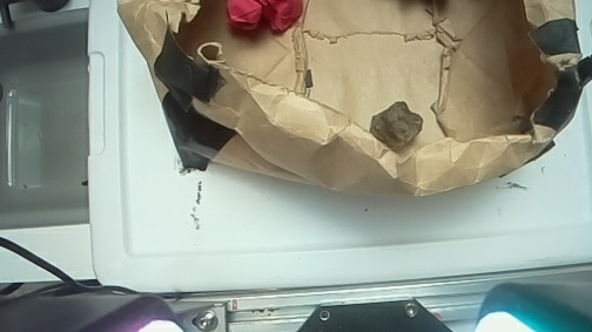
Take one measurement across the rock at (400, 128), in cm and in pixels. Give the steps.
Actual size ≈ 3.0 cm
Edge pixels: (383, 111), (412, 141)
Size in pixels = √((412 − 383)² + (141 − 111)²) = 42 px
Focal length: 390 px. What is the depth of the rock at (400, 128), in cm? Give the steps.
Depth = focal length × actual size / size in pixels = 390 × 3.0 / 42 = 27.9 cm
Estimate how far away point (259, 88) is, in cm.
18.7
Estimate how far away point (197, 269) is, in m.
0.29
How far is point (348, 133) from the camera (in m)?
0.18
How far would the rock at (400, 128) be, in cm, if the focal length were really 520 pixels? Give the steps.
Depth = focal length × actual size / size in pixels = 520 × 3.0 / 42 = 37.1 cm
